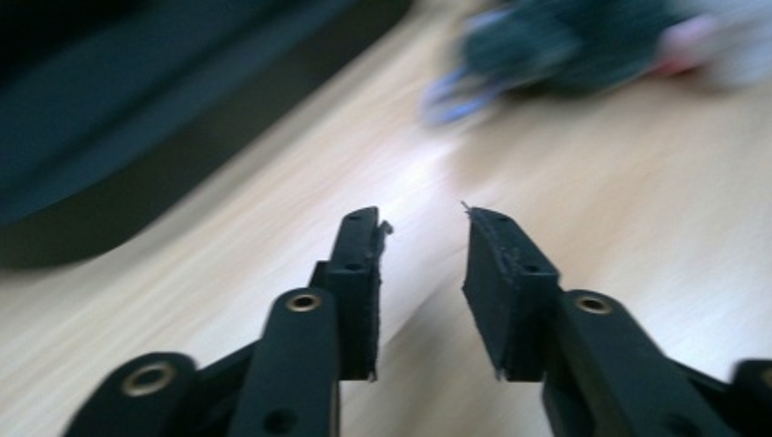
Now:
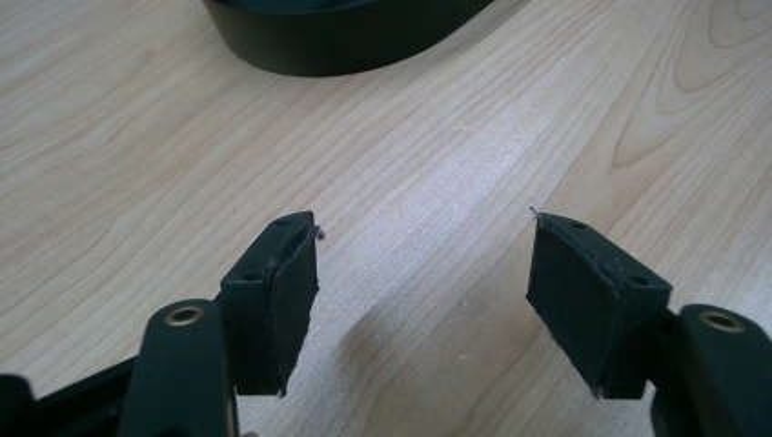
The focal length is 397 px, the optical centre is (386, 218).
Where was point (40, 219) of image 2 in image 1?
out of view
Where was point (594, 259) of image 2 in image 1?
on the gripper
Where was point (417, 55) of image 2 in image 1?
[143, 233]
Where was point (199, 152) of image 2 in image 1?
out of view
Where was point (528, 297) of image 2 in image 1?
on the gripper
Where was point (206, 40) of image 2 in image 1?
out of view
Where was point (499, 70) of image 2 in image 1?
[221, 261]
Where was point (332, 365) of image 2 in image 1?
out of view
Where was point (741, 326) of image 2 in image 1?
on the gripper
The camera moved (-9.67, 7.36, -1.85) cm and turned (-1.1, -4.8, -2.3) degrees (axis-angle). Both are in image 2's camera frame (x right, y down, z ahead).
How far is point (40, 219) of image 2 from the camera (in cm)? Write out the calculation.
Same point in image 1: out of view, so can't triangulate
Depth ≈ 16.1 cm
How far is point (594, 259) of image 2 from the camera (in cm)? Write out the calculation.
Same point in image 1: it moves with the camera, so can't triangulate
Depth ≈ 7.4 cm
